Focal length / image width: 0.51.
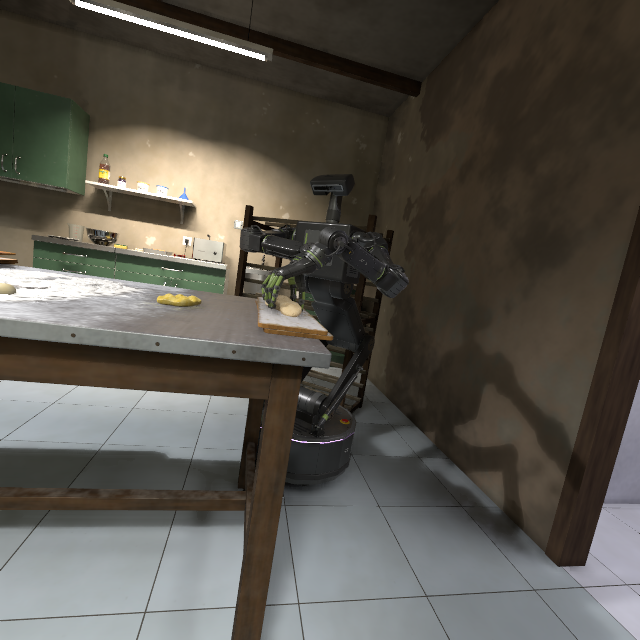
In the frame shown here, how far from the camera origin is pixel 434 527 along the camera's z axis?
135.0 cm

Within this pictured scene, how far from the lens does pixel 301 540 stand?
117.7 centimetres

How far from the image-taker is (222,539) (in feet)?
3.701

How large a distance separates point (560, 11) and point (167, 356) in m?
2.260

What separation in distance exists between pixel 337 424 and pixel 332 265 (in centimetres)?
73.0

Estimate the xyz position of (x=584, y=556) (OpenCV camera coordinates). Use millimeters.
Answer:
(987, 882, 1262)

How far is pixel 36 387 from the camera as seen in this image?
200.1cm

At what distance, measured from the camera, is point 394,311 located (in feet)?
9.514

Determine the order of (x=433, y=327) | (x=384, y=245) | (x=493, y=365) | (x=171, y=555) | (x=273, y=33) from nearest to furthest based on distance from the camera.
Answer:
(x=171, y=555) < (x=384, y=245) < (x=493, y=365) < (x=433, y=327) < (x=273, y=33)

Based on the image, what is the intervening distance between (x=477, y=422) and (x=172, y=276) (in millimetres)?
2597

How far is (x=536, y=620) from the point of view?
1.017m

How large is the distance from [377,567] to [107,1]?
3.256m

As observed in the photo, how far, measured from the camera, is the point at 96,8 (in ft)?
6.786

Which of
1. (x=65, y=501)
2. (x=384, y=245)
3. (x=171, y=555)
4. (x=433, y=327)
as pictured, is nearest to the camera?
(x=65, y=501)

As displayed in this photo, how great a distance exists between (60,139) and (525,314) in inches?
144.65

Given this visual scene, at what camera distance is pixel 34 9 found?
2.808m

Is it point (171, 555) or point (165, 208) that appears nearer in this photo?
point (171, 555)

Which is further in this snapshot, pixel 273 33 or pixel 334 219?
pixel 273 33

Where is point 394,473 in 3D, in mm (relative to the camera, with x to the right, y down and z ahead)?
(373, 769, 1695)

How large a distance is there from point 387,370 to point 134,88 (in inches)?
136.84

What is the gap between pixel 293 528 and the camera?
1.226 metres

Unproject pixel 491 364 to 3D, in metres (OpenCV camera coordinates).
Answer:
(0.867, 0.225, 1.711)

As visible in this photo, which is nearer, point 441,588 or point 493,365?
point 441,588
